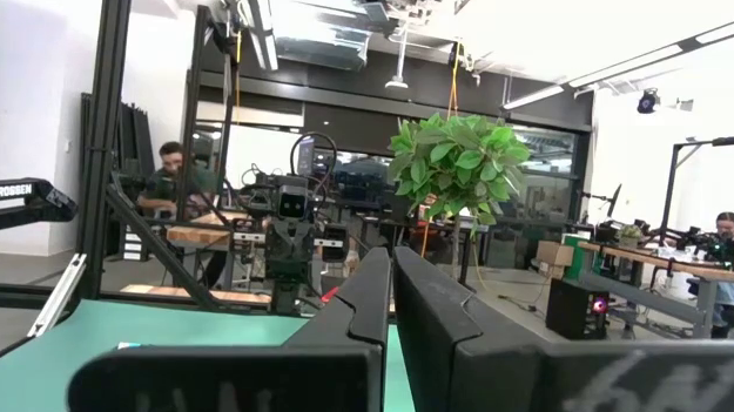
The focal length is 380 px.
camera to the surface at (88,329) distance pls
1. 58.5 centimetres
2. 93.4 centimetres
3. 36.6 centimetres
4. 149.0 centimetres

1

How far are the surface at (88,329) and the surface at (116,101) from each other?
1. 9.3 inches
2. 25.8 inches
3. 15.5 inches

3

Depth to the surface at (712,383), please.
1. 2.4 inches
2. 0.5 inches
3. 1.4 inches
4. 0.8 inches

3

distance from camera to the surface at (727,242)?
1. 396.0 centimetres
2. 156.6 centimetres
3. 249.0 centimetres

3

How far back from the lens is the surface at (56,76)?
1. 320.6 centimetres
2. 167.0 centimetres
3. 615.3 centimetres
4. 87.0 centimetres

1

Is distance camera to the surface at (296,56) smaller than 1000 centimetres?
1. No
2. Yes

2

